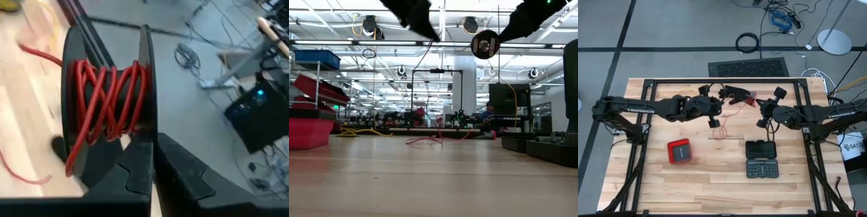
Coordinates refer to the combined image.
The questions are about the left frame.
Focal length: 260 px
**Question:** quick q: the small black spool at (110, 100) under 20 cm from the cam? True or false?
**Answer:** true

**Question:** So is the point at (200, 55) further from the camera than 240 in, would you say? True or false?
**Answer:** false

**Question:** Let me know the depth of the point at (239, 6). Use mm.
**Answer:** 4997 mm

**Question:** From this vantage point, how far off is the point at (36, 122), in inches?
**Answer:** 14.6 in

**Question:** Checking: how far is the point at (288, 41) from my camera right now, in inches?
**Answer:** 81.2 in

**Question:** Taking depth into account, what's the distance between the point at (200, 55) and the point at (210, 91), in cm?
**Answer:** 56.7 cm

